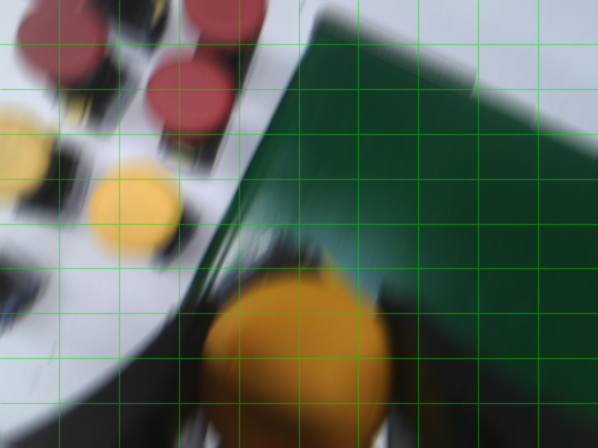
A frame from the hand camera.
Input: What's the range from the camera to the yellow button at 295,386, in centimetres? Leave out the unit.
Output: 10.0
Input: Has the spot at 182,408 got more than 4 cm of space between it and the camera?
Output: yes
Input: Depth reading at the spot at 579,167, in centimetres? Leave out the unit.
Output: 24.8
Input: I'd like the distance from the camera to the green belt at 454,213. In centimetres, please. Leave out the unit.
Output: 24.0
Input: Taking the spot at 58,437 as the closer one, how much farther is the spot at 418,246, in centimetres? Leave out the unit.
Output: 17.0
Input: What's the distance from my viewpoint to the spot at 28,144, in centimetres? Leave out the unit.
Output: 21.8
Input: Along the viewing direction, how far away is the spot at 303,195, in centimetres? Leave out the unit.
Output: 23.3
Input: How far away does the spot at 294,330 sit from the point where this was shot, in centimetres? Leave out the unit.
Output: 10.2
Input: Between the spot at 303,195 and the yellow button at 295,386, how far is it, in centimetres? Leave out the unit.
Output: 14.0
